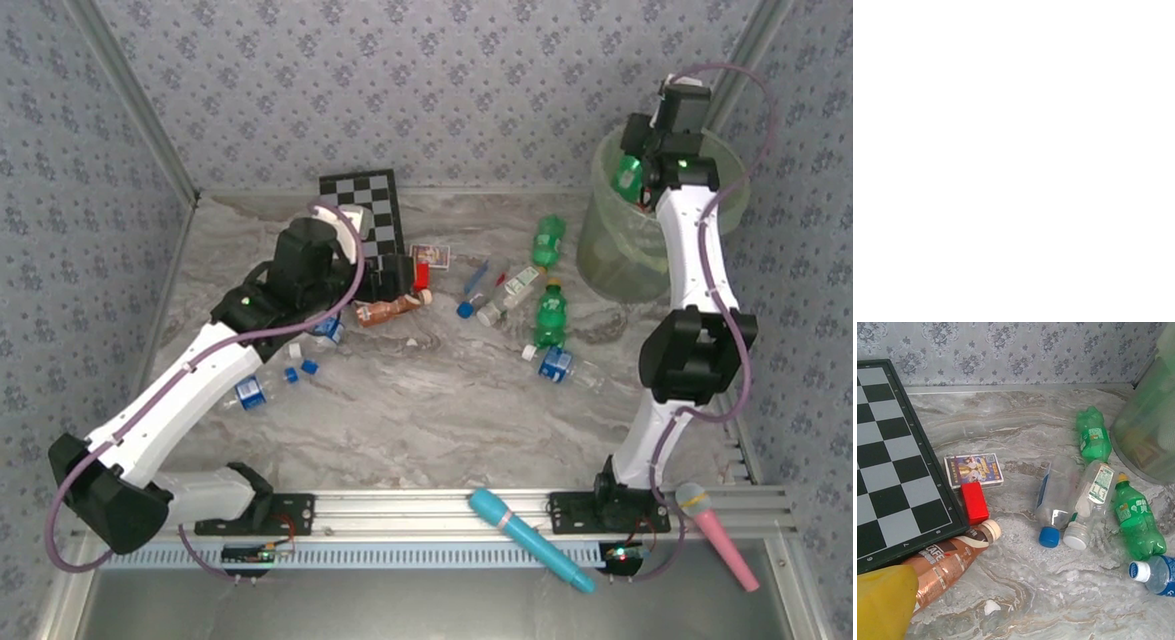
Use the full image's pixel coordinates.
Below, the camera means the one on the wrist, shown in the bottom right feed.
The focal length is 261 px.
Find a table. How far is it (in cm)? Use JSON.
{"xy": [1027, 587], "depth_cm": 37.8}
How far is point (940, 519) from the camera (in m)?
0.347
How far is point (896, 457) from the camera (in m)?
0.373
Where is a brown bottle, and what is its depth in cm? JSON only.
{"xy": [943, 567], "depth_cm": 30.5}
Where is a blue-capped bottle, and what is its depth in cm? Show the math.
Position in the image: (1155, 573)
Edges: (1151, 591), (1158, 555)
Size in pixels = √((1158 - 1151)² + (591 - 555)²) = 37 px
True size ≈ 6.1 cm
Distance = focal length × true size / size in pixels = 261 × 6.1 / 37 = 43.0 cm
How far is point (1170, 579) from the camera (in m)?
0.395
